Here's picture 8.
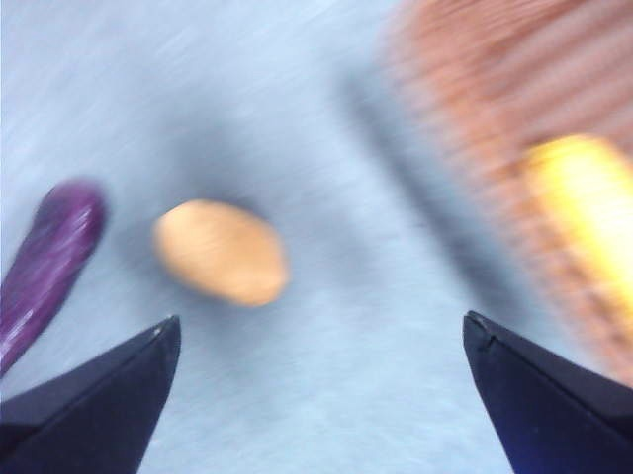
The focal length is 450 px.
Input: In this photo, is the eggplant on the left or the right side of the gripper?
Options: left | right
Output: left
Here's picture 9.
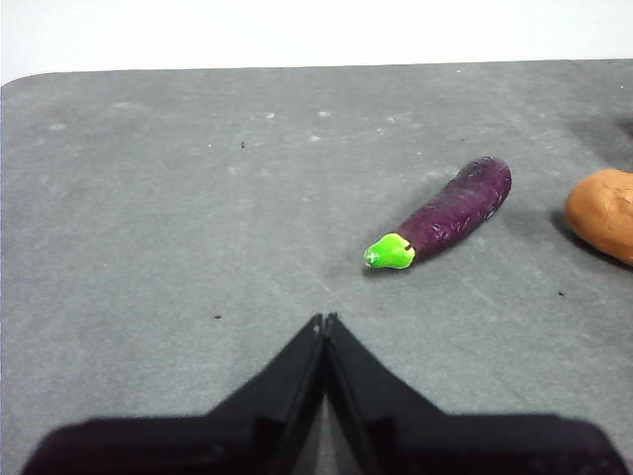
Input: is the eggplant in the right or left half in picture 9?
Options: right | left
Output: right
